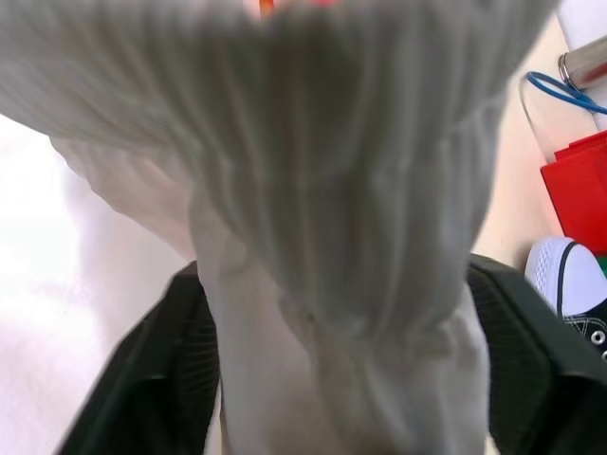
pixel <563, 235> depth estimate (inches):
15.2
pixel <234, 315> distance from lens (inches):
2.6
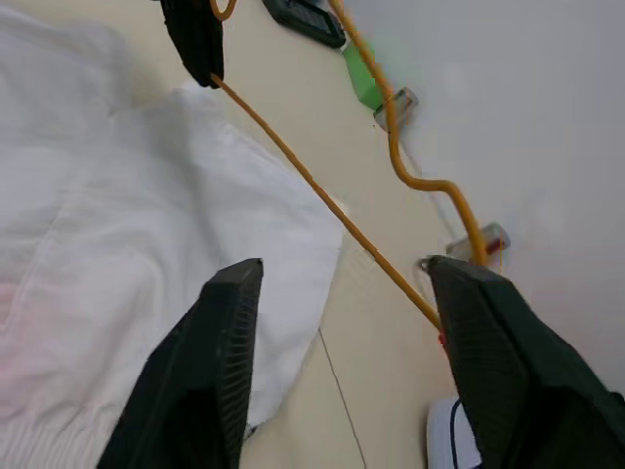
pixel <323, 56> depth estimate (inches):
31.6
pixel <153, 191> distance from lens (inches):
12.5
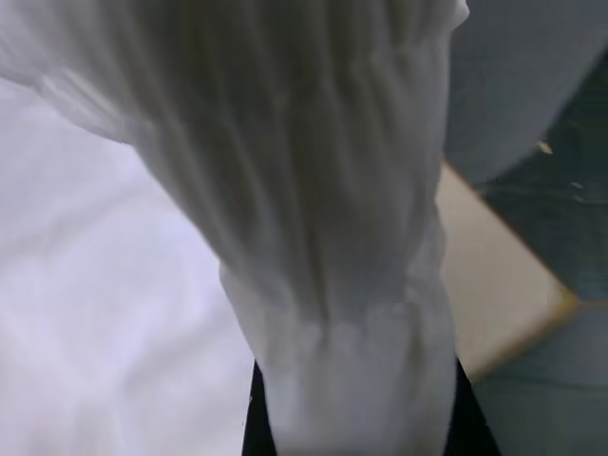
pixel <213, 109> depth estimate (inches):
2.9
pixel <93, 33> distance from lens (inches):
2.9
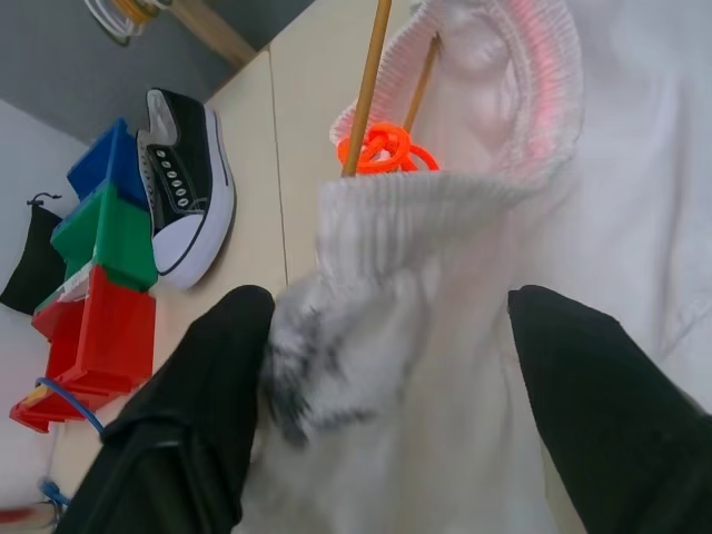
pixel <261, 264> depth estimate (inches):
15.6
pixel <326, 485> distance from lens (inches):
3.0
